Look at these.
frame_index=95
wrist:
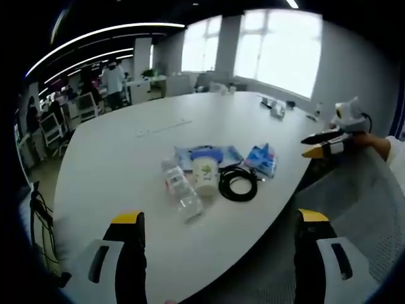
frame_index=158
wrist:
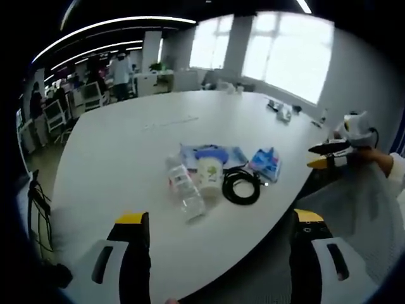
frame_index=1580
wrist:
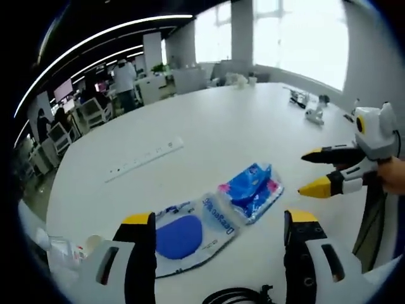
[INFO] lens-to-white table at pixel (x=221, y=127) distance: 20.0 inches
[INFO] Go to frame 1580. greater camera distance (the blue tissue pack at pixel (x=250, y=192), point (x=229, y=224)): the blue tissue pack at pixel (x=250, y=192)
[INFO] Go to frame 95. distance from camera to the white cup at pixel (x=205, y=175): 12.1 inches
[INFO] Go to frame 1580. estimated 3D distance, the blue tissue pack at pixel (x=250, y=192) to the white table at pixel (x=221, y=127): 12.3 inches
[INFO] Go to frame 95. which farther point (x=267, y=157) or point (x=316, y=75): point (x=316, y=75)
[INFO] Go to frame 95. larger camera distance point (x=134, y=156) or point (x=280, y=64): point (x=280, y=64)
